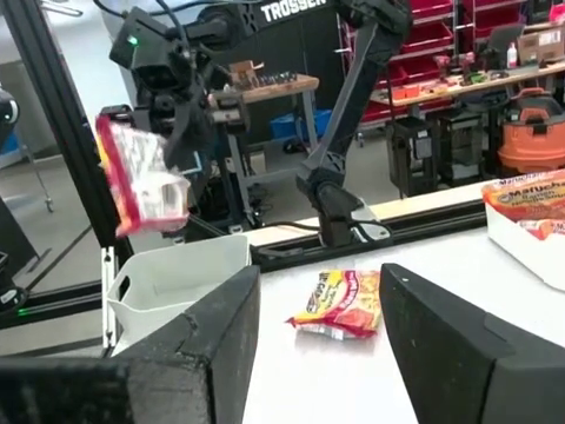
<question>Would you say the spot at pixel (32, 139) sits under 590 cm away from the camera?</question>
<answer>yep</answer>
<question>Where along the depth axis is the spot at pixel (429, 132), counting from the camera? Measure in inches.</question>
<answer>Close to 108.7 in.</answer>
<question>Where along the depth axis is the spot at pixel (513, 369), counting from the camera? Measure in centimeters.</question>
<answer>It's about 5.4 cm away.</answer>
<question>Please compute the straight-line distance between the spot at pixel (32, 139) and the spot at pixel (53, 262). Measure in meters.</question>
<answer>roughly 1.880 m</answer>
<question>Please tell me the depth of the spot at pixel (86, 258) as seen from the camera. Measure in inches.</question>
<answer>Estimated at 120.4 in.</answer>
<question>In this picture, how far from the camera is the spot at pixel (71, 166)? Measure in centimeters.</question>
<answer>Roughly 55.5 cm.</answer>
